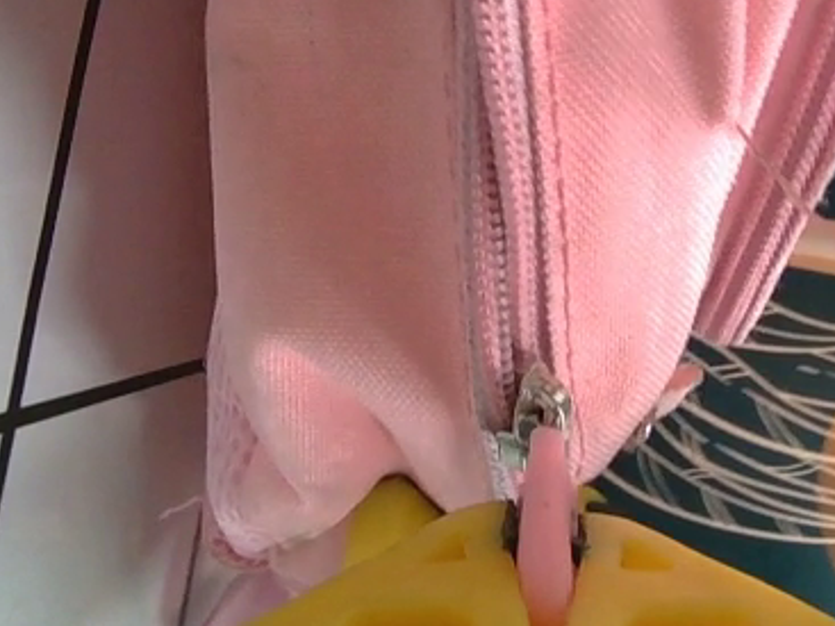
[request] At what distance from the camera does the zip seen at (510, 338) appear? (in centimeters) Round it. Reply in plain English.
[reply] Somewhere near 10 centimetres.
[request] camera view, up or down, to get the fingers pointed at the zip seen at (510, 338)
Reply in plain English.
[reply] Up from the camera's view.
